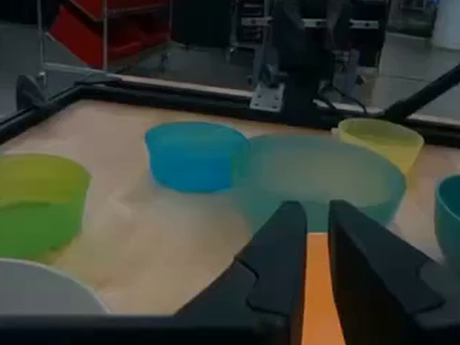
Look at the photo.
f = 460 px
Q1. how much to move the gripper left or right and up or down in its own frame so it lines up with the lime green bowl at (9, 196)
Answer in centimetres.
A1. left 26.7; down 14.1

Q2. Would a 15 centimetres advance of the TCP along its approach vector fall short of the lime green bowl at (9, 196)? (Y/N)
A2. Y

